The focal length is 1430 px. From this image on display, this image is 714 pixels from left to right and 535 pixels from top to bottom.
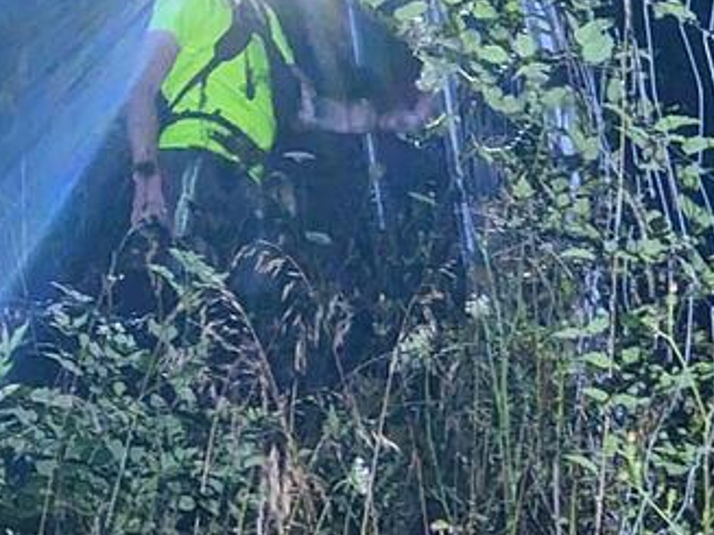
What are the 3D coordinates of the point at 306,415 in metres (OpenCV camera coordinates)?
(-0.10, 0.29, 2.83)

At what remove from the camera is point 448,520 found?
84.7 inches

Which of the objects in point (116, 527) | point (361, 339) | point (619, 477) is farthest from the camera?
point (361, 339)

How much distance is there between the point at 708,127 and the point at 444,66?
1.06 m

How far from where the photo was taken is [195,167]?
4.17 m

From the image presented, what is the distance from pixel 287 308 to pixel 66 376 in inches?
20.1

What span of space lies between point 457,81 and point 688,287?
592 millimetres

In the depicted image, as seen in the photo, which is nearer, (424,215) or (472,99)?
(472,99)

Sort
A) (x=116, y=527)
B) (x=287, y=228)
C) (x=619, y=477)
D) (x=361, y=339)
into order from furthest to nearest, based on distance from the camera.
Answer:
(x=287, y=228) > (x=361, y=339) > (x=116, y=527) > (x=619, y=477)

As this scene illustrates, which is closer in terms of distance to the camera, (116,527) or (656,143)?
(656,143)

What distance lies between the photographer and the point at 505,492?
6.67 feet

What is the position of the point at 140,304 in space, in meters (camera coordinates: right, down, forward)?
(-0.55, 0.09, 3.63)

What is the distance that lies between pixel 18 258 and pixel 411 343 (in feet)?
5.48

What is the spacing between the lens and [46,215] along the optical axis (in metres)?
4.14

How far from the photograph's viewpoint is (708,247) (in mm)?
2174

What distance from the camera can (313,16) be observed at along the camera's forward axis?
434 centimetres

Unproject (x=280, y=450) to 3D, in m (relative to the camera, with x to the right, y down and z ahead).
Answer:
(-0.14, 0.32, 2.55)

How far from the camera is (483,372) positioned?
2.23 meters

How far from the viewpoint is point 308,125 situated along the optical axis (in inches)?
171

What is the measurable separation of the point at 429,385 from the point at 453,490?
34 cm

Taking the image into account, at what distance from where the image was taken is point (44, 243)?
3996mm

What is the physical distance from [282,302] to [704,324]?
1.20 metres

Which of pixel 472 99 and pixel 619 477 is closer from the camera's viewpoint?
pixel 619 477
